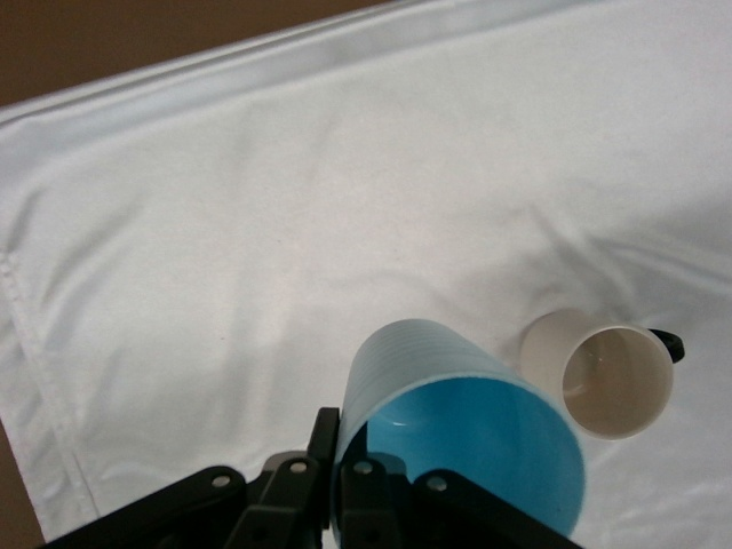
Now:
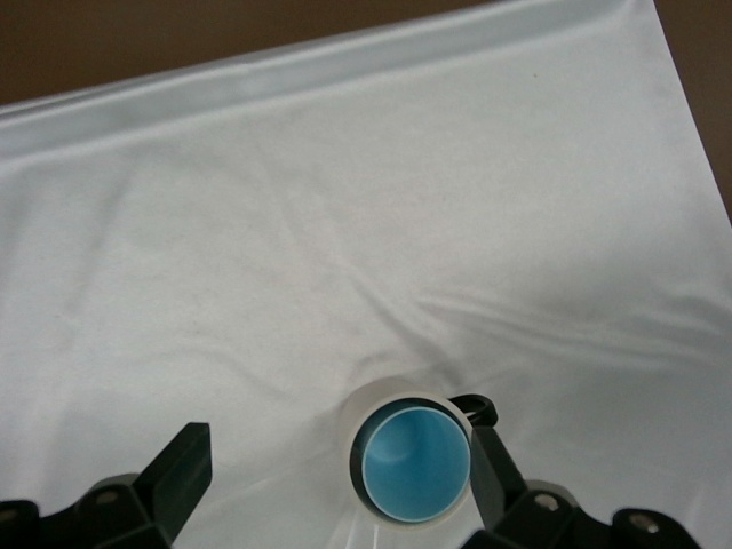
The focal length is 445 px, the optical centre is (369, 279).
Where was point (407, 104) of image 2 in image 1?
[601, 40]
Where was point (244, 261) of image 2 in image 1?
[440, 195]
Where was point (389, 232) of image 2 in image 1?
[574, 171]
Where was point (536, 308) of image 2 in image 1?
[708, 249]
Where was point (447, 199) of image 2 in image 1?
[632, 139]
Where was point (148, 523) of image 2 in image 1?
on the gripper
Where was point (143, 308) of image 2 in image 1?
[351, 235]
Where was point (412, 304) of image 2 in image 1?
[590, 241]
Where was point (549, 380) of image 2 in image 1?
[712, 317]
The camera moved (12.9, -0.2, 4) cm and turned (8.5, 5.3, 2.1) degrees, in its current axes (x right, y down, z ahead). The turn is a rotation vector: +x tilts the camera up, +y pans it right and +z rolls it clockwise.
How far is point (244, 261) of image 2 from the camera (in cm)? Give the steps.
Match in image 1: (440, 195)
Lens distortion: small
With the camera's turn undone = (440, 195) rotated by (-8.5, -5.3, -2.1) degrees = (396, 261)
Parallax in x = 396 - 244 = 152 px
Pixels from centre = 396 - 369 = 27 px
Depth = (focal length * move right - pixels from centre * move ahead) / parallax = (445 * 12.9 - 27 * 4) / 152 = (5740.5 - 108) / 152 = 5632.5 / 152 = 37.1 cm
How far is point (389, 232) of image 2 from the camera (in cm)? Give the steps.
Match in image 1: (574, 171)
Lens distortion: small
With the camera's turn undone = (574, 171) rotated by (-8.5, -5.3, -2.1) degrees = (519, 235)
Parallax in x = 519 - 389 = 130 px
Pixels from centre = 519 - 369 = 150 px
Depth = (focal length * move right - pixels from centre * move ahead) / parallax = (445 * 12.9 - 150 * 4) / 130 = (5740.5 - 600) / 130 = 5140.5 / 130 = 39.5 cm
